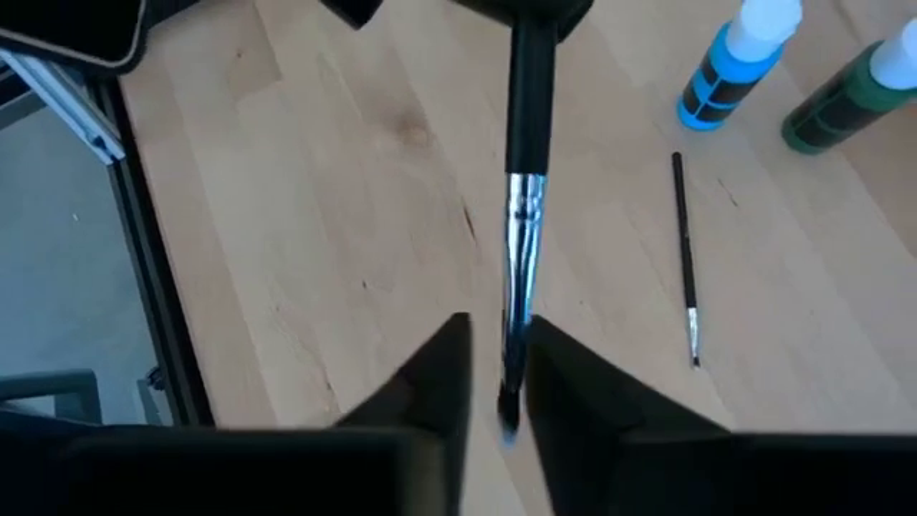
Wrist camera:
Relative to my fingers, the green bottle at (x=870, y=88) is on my right.
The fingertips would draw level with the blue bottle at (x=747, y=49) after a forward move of 15.9 cm.
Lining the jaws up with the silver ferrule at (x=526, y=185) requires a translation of 0.2 cm to the right and 3.8 cm up.
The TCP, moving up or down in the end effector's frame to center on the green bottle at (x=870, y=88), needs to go 5.3 cm up.
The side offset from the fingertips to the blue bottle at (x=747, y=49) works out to 13.6 cm to the right.
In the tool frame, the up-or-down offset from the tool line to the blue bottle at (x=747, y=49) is 7.1 cm up.
